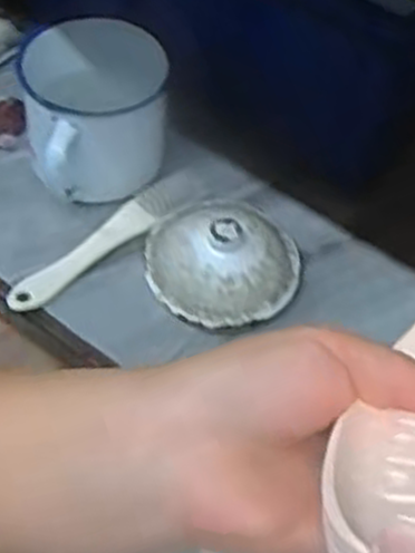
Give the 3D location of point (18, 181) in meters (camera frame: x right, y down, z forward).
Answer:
(-0.141, -0.071, 0.665)

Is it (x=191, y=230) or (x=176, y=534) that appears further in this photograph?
(x=191, y=230)

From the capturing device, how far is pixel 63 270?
0.61m

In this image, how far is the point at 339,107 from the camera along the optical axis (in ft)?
2.40

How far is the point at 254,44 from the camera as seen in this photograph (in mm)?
660

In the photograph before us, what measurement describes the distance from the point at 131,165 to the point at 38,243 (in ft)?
0.33

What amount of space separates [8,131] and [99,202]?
0.10 meters

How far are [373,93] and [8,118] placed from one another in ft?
0.98

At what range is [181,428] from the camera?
29.0cm

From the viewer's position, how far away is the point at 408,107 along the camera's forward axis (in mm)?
744

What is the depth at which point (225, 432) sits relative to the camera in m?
0.29

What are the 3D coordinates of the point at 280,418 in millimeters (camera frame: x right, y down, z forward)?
(24, 45, 298)

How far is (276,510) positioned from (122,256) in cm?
35.1

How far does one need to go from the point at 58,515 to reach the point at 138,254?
341 millimetres

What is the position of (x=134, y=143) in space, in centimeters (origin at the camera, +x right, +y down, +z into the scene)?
(-5.6, -10.2, 67.8)

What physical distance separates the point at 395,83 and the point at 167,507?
1.708 ft

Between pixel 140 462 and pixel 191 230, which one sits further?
pixel 191 230

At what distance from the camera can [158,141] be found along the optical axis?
68.7 cm

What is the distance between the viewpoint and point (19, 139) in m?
0.69

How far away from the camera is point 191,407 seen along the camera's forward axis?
0.955 ft
